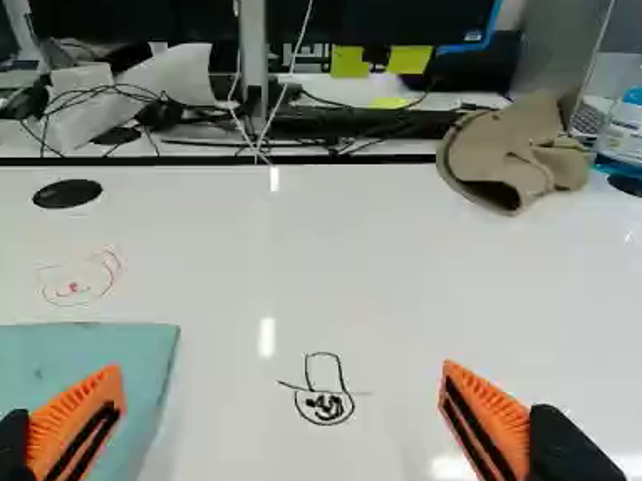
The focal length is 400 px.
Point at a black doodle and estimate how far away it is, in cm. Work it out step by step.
Location: (324, 403)
Edges: (294, 397), (343, 381)
Apparent size = sqrt((343 - 294)**2 + (397 - 381)**2) = 52 px
Physical size ~ 4.0 cm
Depth = focal length * physical size / apparent size = 400 * 4.0 / 52 = 30.8 cm
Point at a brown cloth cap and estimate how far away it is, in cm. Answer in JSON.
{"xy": [515, 155], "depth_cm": 59.4}
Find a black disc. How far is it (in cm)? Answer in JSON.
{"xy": [66, 193], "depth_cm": 54.2}
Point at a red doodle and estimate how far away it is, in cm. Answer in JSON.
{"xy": [79, 280], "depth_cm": 39.6}
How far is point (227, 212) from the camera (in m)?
0.51
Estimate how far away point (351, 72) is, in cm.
74.0
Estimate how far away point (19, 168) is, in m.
0.60
